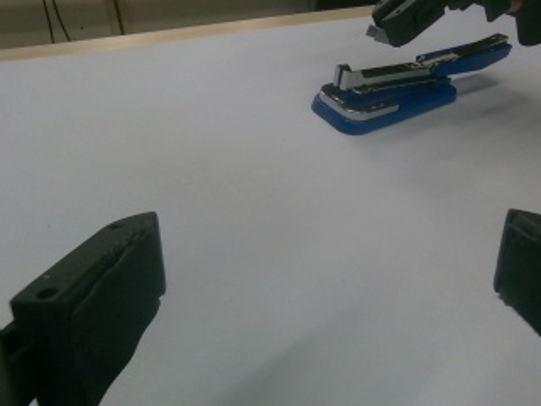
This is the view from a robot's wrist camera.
[request] depth of the blue stapler at [382, 93]
Reply in plain English.
[reply] Roughly 28.5 cm.
[request] checking depth order, the point at [137, 48] or the point at [70, 170] nearer the camera? Reply in plain English.
[reply] The point at [70, 170] is in front.
[request] does the point at [384, 208] sit further than 50 cm away from the lens
Return a boolean.
[reply] false
[request] How far away from the viewer does the point at [174, 154] sit? Reply in plain English.
[reply] Around 24.9 cm.
[request] Estimate depth: the point at [66, 68]. Reply in plain English.
[reply] Its depth is about 33.5 cm.
[request] Distance from the point at [70, 170] to the blue stapler at [382, 93]? Reply in plain English.
[reply] Just about 22.9 cm.
[request] Estimate the true distance between the point at [372, 337] and the point at [66, 68]. Reply in plain English.
[reply] They're about 33.7 cm apart.
[request] How far from the camera would you say the point at [372, 337] is? Reply in plain English.
[reply] The depth is 15.8 cm.
